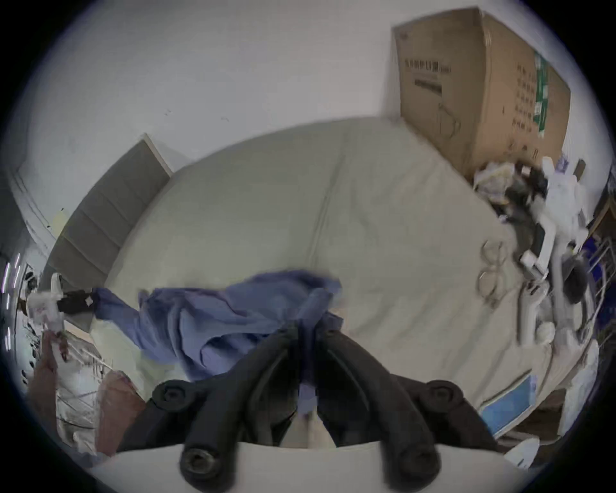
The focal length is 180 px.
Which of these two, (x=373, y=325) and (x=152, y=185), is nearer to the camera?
(x=373, y=325)

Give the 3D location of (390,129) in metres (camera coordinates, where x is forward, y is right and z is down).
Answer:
(0.601, 0.340, -0.484)

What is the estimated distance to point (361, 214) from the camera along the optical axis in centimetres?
36.2

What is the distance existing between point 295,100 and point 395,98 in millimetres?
503

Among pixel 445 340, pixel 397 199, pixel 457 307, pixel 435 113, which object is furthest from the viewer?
pixel 435 113

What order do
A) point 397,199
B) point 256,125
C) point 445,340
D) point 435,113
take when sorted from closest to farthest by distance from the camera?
point 445,340, point 397,199, point 435,113, point 256,125

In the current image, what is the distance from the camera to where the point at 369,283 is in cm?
27.8

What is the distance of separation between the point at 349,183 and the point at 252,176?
33.3 cm

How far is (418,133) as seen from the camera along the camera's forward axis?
0.56m

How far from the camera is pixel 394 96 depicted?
0.64m

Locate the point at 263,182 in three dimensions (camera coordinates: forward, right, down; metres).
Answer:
(0.522, -0.135, -0.195)

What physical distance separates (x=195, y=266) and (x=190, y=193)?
1.466 feet

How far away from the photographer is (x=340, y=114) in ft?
2.48

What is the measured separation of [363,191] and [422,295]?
262 millimetres

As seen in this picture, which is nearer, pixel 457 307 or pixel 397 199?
pixel 457 307

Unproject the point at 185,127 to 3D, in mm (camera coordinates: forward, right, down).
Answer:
(772, -729, -713)

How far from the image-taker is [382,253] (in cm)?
30.3

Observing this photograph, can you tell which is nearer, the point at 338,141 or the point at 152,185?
the point at 338,141

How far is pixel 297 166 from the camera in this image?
1.758 feet

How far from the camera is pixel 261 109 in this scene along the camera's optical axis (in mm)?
740

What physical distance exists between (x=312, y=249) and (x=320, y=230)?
0.05 metres

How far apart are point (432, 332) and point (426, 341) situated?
1.7 centimetres

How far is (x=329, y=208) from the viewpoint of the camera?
1.283ft
